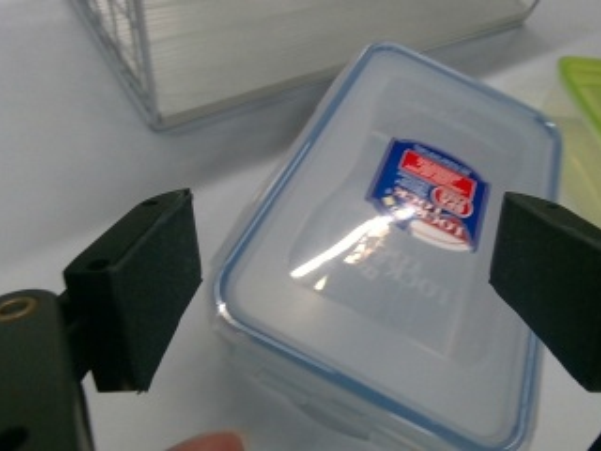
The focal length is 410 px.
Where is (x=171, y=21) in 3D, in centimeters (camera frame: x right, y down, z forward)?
(-9.0, -14.3, 28.9)

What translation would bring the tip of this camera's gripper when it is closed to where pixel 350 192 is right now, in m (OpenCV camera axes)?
(0.011, -0.009, 0.063)

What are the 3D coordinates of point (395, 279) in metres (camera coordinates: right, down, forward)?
(0.037, 0.021, 0.155)

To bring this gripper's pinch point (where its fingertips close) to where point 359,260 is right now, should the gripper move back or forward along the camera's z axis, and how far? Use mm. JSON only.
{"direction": "forward", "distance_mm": 48}

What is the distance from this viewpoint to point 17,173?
223 millimetres

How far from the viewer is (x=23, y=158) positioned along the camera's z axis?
228mm

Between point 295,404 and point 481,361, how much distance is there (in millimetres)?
87

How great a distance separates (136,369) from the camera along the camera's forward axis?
0.08 meters

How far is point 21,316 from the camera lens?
67 mm

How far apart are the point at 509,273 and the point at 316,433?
126 millimetres

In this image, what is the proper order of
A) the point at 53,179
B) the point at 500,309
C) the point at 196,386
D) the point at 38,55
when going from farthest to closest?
the point at 38,55 → the point at 53,179 → the point at 196,386 → the point at 500,309

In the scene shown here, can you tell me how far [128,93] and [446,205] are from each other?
0.21 metres

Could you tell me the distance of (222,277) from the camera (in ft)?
0.47

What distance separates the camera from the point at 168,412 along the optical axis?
17.8 cm

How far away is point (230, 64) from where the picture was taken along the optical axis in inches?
10.96

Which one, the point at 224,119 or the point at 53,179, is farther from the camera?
the point at 224,119

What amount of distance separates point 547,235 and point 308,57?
0.25 meters

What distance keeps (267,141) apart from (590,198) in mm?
246

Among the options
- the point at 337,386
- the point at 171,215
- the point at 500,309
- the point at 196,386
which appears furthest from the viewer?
the point at 196,386

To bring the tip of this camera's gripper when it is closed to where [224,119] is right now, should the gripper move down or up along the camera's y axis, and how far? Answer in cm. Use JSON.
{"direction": "up", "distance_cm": 6.5}

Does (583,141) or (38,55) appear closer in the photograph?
(38,55)

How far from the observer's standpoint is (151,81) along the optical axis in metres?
0.23

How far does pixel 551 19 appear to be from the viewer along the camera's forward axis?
0.43 meters

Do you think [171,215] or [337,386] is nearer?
[171,215]

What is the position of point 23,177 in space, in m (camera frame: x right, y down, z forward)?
(-0.147, -0.025, 0.223)

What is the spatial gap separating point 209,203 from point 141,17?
3.85 inches

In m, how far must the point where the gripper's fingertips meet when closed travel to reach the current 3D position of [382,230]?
0.06
